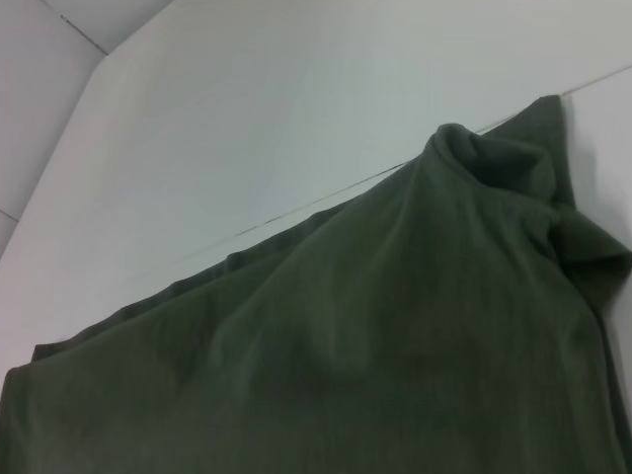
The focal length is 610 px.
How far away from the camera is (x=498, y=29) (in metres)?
0.40

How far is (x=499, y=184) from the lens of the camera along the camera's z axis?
0.969 feet

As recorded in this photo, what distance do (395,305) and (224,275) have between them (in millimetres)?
191

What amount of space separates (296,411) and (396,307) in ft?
0.24

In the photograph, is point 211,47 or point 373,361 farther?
point 211,47

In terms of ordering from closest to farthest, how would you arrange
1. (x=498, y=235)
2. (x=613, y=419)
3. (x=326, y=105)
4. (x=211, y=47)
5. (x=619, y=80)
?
(x=613, y=419), (x=498, y=235), (x=619, y=80), (x=326, y=105), (x=211, y=47)

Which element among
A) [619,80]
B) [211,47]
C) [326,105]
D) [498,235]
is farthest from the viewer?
[211,47]

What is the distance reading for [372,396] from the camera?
0.919 ft

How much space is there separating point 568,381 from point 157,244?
422 mm

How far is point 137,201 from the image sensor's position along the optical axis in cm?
66.3

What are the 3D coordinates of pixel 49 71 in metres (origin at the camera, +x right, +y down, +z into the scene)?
(-0.453, -0.282, 1.057)

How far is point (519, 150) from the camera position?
0.30m

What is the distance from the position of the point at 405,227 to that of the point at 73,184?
0.68m

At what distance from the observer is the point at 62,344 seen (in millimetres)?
578

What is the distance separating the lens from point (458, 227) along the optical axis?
0.910ft

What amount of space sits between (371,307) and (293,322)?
0.06 metres

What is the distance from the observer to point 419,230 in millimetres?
290

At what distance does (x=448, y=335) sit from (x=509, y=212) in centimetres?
6.0

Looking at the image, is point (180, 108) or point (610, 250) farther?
point (180, 108)

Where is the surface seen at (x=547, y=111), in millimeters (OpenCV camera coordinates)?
(122, -66, 326)

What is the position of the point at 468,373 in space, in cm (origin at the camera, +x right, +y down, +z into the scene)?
(6.4, 5.7, 25.8)

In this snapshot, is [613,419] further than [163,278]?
No

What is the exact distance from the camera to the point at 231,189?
0.53m
